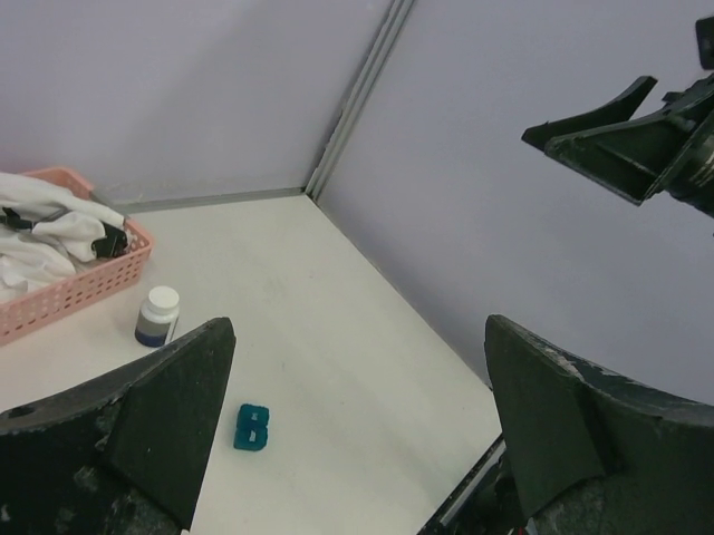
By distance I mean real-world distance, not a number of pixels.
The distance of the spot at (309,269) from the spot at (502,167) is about 17 inches.
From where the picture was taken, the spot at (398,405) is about 29 inches away.
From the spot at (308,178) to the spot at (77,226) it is 25 inches.
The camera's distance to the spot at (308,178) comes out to 45 inches.
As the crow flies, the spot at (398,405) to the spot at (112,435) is 28 inches.
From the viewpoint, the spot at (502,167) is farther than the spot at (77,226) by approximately 10 inches.
